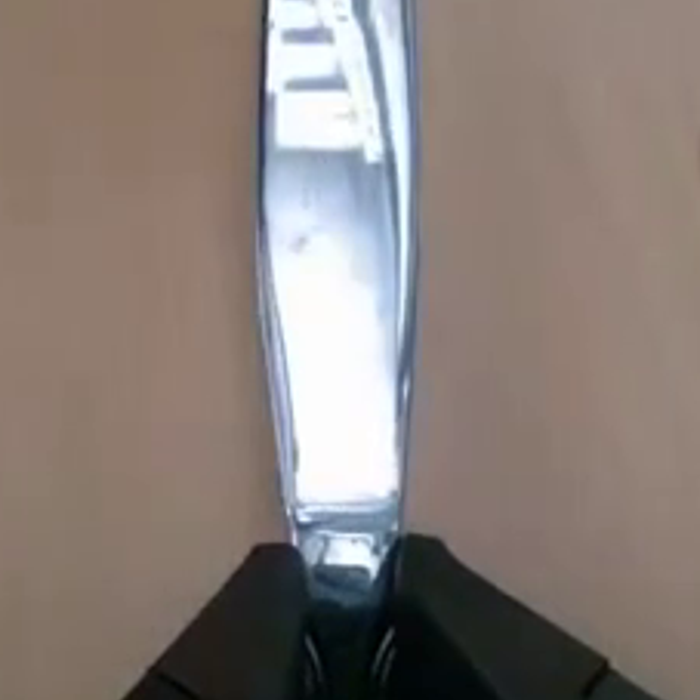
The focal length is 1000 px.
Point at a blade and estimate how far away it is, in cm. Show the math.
Location: (334, 251)
Opposite edges: (260, 242), (414, 242)
Span in pixels = 414 - 260 = 154 px
True span ≈ 1.7 cm
Distance from the camera = focal length * true span / span in pixels = 1000 * 1.7 / 154 = 11.0 cm
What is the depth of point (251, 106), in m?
0.141
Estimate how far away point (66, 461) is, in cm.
13.2
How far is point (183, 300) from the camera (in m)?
0.136
